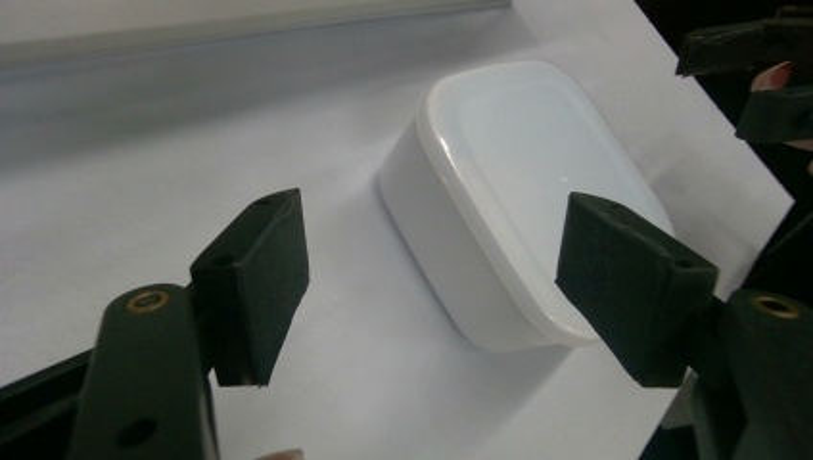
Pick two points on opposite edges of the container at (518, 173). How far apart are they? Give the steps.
Real size ≈ 12.2 cm
Edge pixels: (423, 275), (618, 142)
Apparent size = √((618 − 423)² + (275 − 142)²) = 236 px
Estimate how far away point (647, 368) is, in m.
0.075
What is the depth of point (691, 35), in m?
0.236
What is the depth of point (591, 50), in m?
0.387
